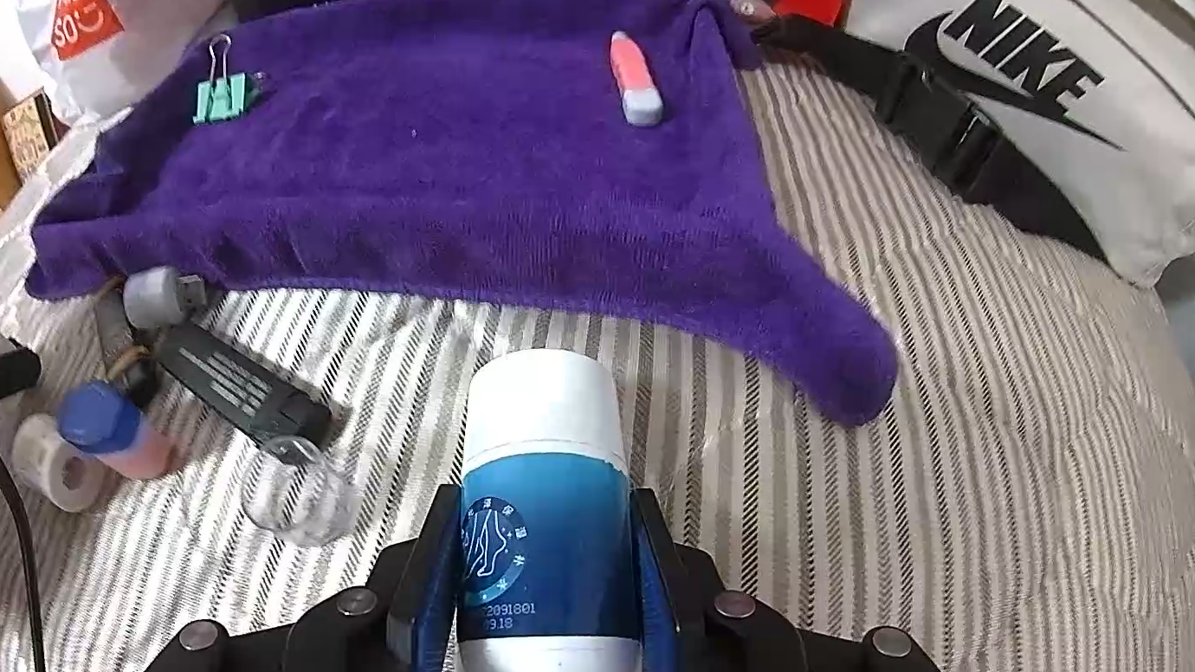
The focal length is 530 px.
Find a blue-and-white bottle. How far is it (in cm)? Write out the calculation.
Position in the image: (546, 523)
Edge pixels: (461, 532), (632, 532)
Span in the image = 632 − 461 = 171 px
Physical span ≈ 3.3 cm
Distance from the camera = focal length × physical span ÷ span in the image = 530 × 3.3 ÷ 171 = 10.2 cm
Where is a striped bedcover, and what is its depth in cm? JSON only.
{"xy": [926, 471], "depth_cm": 12.9}
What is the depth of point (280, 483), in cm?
14.1
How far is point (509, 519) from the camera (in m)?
0.10
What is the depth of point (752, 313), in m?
0.14
